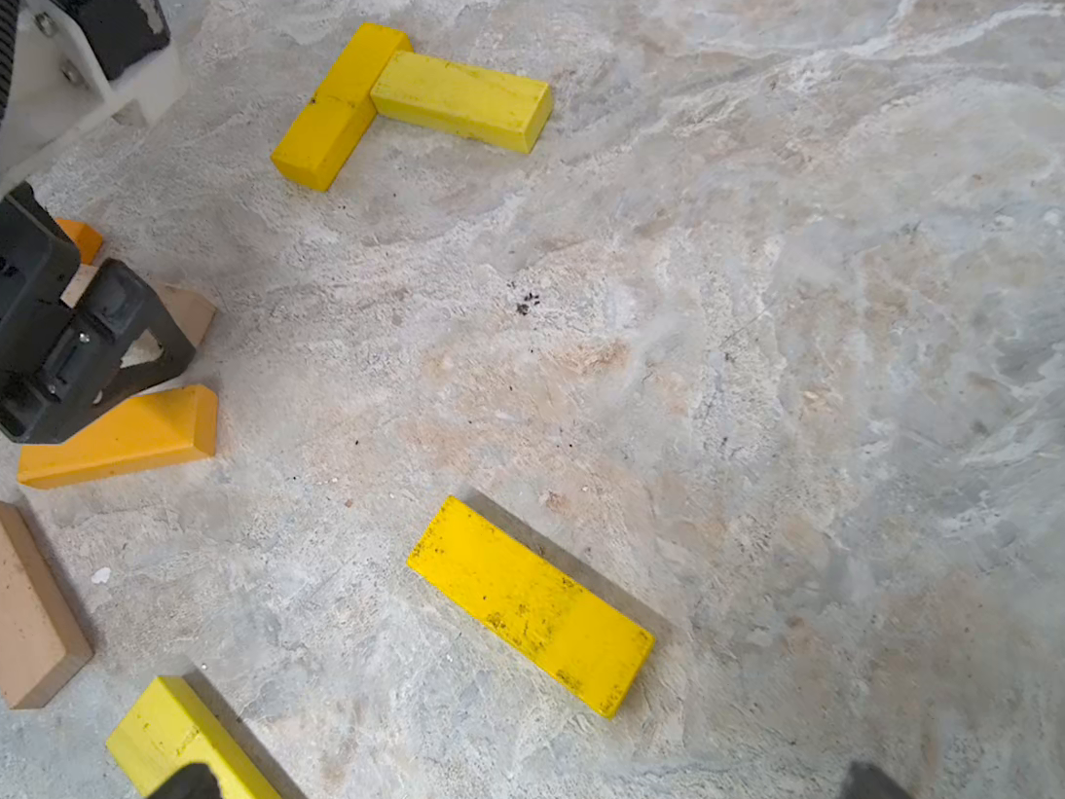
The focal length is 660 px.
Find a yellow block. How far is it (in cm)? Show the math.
Pixel: (530, 604)
Opposite edges: (424, 534), (633, 679)
Span in pixels = √((633 − 424)² + (679 − 534)²) = 254 px
Physical span ≈ 9.0 cm
Depth = focal length × physical span ÷ span in pixels = 660 × 9.0 ÷ 254 = 23.4 cm
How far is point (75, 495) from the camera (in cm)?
31.4
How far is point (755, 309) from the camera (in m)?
0.269
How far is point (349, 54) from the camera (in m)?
0.353
